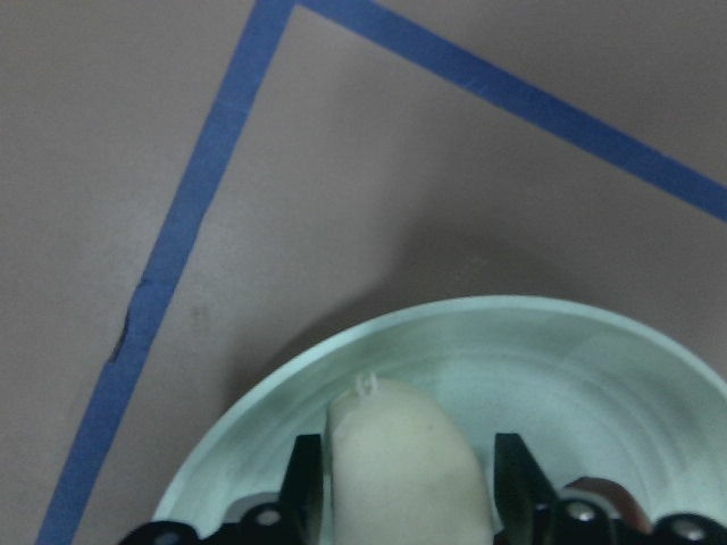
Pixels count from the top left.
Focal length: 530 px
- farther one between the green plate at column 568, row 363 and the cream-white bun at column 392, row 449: the green plate
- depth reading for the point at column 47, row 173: 5.7 in
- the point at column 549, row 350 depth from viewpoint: 6.2 in
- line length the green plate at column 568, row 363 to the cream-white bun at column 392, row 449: 2.5 in
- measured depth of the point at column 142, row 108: 5.7 in
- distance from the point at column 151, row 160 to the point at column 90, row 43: 1.3 in
